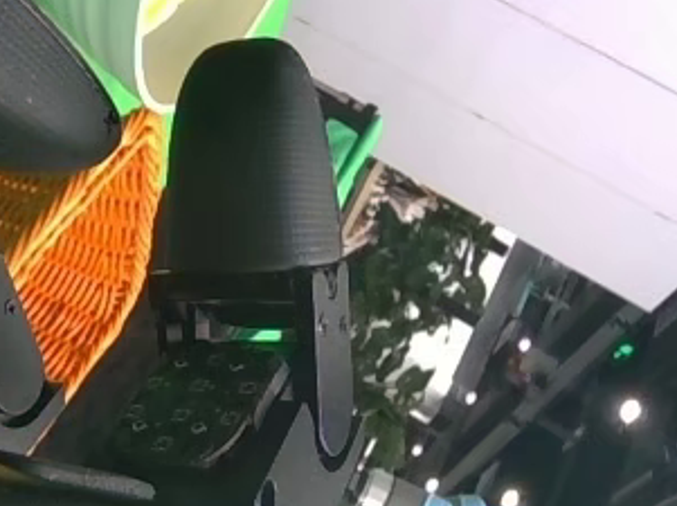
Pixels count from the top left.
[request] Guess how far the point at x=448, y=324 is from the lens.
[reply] 489 cm
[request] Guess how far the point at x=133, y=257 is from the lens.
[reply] 52 cm
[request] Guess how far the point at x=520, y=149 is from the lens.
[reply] 287 cm
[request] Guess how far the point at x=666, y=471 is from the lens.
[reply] 518 cm
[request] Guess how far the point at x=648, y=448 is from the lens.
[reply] 558 cm
